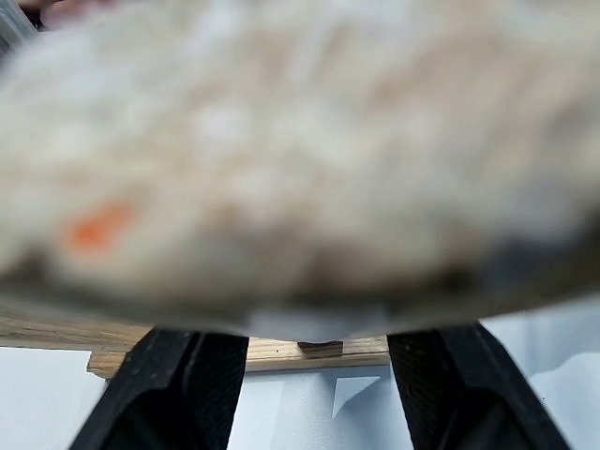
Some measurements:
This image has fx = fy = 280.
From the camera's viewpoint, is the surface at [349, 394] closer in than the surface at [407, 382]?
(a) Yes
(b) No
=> b
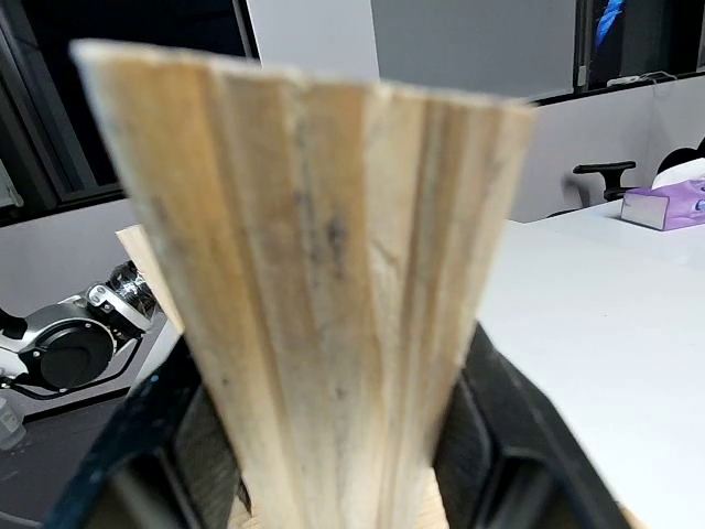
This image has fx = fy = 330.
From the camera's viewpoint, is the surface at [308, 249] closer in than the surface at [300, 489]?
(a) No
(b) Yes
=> b
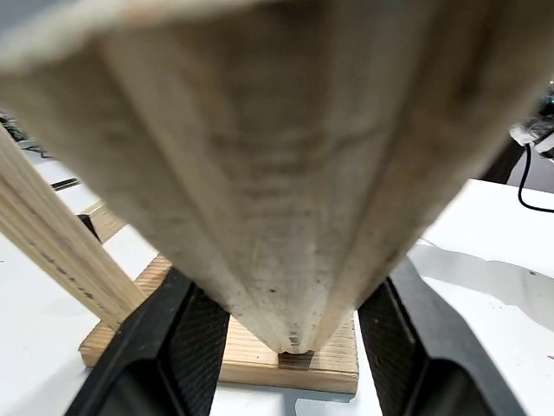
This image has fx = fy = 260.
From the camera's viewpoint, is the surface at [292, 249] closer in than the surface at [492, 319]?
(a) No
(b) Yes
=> b
